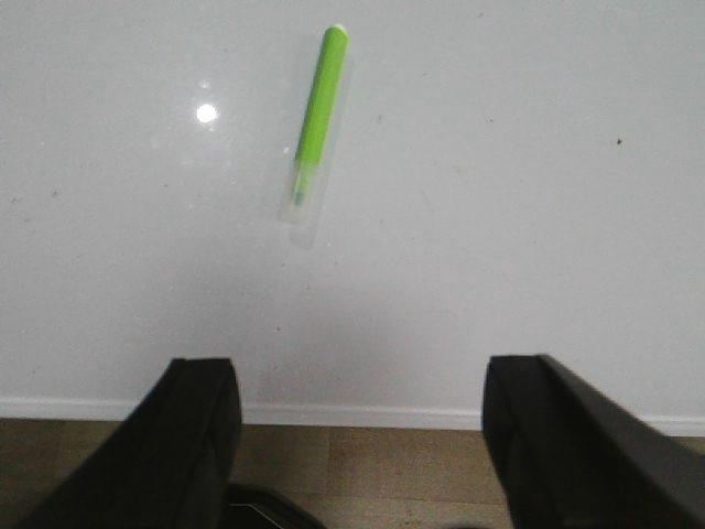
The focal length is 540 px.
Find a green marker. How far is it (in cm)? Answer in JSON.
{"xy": [322, 99], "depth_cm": 33.7}
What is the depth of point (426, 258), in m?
0.32
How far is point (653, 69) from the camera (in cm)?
36.3
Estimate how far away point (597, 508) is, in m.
0.07
